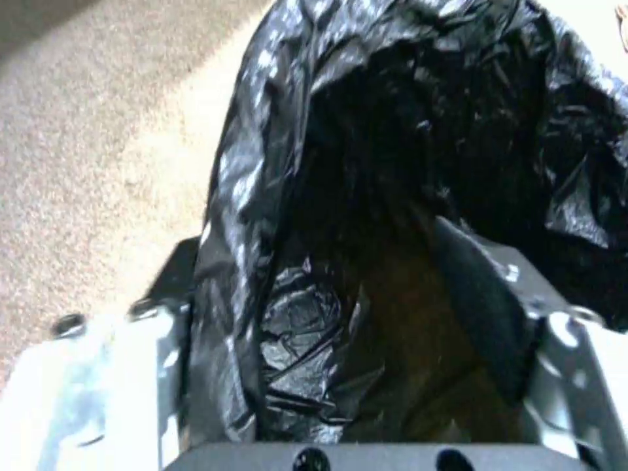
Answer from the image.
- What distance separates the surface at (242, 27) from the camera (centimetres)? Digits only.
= 49.1
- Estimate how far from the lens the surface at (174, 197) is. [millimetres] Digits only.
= 392
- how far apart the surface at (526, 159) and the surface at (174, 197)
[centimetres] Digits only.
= 35.9
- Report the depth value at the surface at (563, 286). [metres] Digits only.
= 0.198
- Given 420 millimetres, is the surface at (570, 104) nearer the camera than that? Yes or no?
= yes
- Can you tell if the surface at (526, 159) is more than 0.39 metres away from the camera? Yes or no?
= no
